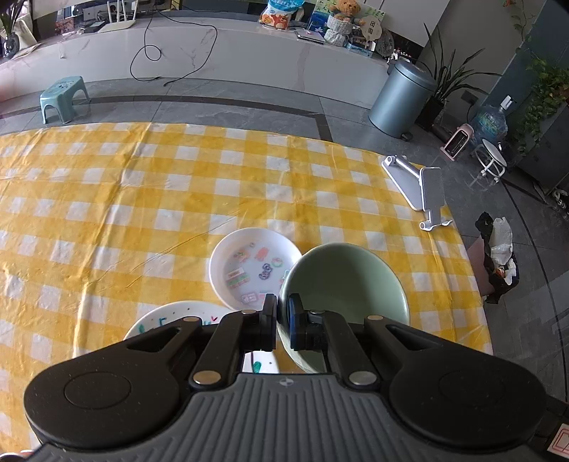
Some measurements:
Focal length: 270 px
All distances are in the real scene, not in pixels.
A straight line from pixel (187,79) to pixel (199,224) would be 125.6 centimetres long.
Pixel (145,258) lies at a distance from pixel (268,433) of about 25.1 centimetres.
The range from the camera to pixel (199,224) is 28.5 centimetres.
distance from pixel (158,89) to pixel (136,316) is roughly 126.3 centimetres
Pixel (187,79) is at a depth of 114.7 centimetres.
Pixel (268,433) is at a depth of 4.2 centimetres.
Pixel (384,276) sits 19.0 centimetres from the camera.
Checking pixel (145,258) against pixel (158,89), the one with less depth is pixel (145,258).
